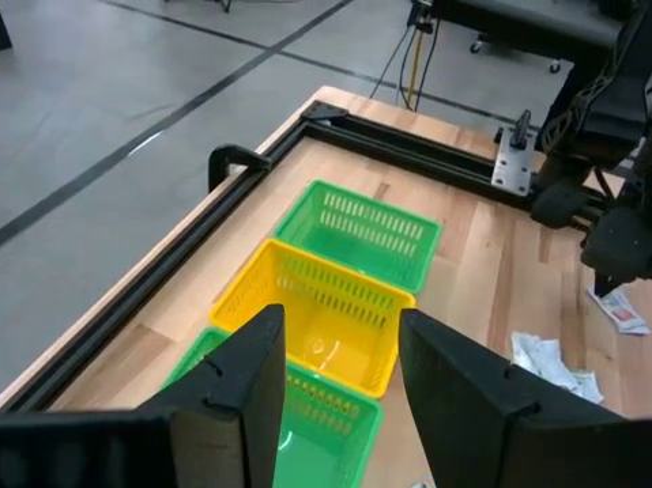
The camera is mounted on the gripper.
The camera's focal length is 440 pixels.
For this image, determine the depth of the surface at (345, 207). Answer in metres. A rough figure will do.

About 0.51 meters.

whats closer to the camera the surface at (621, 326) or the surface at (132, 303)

The surface at (132, 303) is closest.

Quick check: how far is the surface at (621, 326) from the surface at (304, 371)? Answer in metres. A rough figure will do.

The distance is about 0.37 meters.

